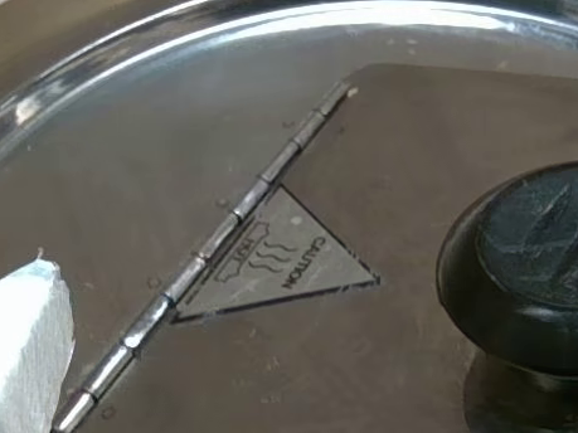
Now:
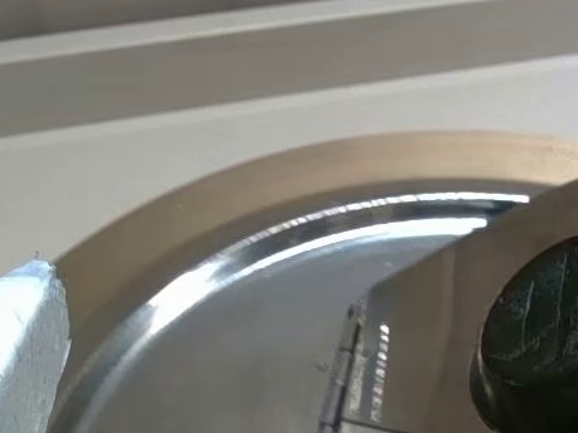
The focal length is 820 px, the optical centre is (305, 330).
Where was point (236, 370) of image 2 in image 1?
[196, 110]
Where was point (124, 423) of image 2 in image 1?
[66, 138]
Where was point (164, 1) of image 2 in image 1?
out of view
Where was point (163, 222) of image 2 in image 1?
out of view
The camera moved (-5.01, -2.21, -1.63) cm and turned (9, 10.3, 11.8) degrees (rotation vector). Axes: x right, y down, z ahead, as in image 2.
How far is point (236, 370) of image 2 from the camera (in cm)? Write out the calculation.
In image 1: (196, 110)
Lens distortion: small
Without the rotation = (196, 110) rotated by (-9, -10.3, -11.8) degrees = (16, 279)
Shift in x = 16 - 236 = -220 px
Pixels from centre = 16 - 305 = -289 px
Depth = (focal length * move right - pixels from centre * move ahead) / shift = (820 * (-5.01) - (-289) * (-1.63)) / (-220) = (-4108.2 - 471.07) / (-220) = -4579.27 / (-220) = 20.8 cm
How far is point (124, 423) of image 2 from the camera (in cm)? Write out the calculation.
In image 1: (66, 138)
Lens distortion: small
Without the rotation = (66, 138) rotated by (-9, -10.3, -11.8) degrees = (-121, 331)
Shift in x = -121 - 124 = -245 px
Pixels from centre = -121 - 305 = -426 px
Depth = (focal length * move right - pixels from centre * move ahead) / shift = (820 * (-5.01) - (-426) * (-1.63)) / (-245) = (-4108.2 - 694.38) / (-245) = -4802.58 / (-245) = 19.6 cm
